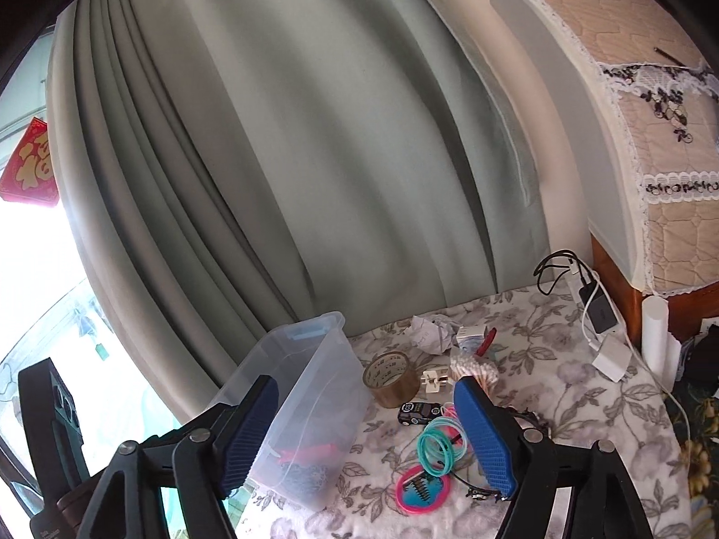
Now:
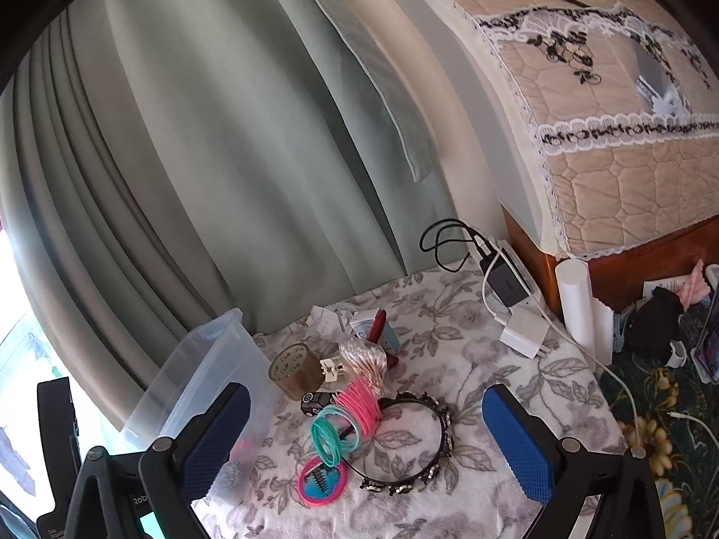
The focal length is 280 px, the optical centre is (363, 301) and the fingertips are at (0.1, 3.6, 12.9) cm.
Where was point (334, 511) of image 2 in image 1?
[435, 519]
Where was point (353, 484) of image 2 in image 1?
[456, 493]
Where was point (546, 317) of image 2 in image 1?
[630, 346]
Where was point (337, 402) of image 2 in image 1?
[447, 414]
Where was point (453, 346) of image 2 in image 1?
[548, 366]
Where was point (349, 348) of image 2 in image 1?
[460, 363]
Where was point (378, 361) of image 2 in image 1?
[490, 377]
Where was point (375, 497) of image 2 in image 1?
[479, 504]
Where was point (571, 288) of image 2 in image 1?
[655, 323]
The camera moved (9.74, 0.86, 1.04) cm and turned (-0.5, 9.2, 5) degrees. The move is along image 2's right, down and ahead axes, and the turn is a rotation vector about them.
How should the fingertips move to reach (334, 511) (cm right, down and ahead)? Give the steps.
In image 1: (435, 519)
Lens distortion: too large to triangulate
Depth by eye ≈ 24.7 cm
Right of the camera ≈ -3.3 cm
Down from the camera ≈ 23.5 cm
Offset = (right, down, depth) − fingertips = (-3.3, 23.5, 24.7) − (0.1, 3.6, 12.9) = (-3.4, 19.9, 11.8) cm
Between the fingers? no
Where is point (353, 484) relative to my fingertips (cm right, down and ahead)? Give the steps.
In image 1: (456, 493)
Lens distortion: too large to triangulate
Depth by eye ≈ 26.8 cm
Right of the camera ≈ -1.1 cm
Down from the camera ≈ 20.7 cm
Offset = (right, down, depth) − fingertips = (-1.1, 20.7, 26.8) − (0.1, 3.6, 12.9) = (-1.2, 17.1, 13.9) cm
Between the fingers? no
